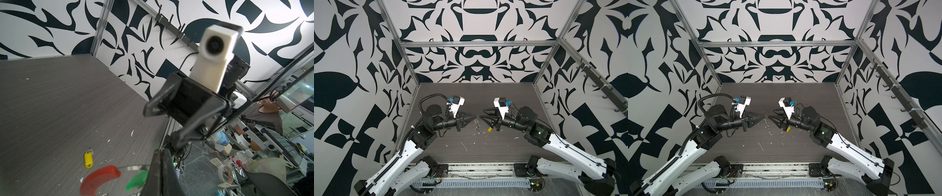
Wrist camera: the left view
Between the spot at pixel (142,155) and the yellow key seen at (88,159), the one that comes first in depth is the yellow key seen at (88,159).
The camera sees the spot at pixel (45,67) at a depth of 50.7 cm.
Measured from the camera, the spot at pixel (227,33) is 11.5 cm away.
In camera coordinates, the spot at pixel (286,72) has a depth of 54.7 cm.
Measured from the camera, the spot at pixel (213,137) is 77.8 cm away.
The vector from the spot at pixel (227,33) to the yellow key seen at (88,159) has a length of 47.0 cm.
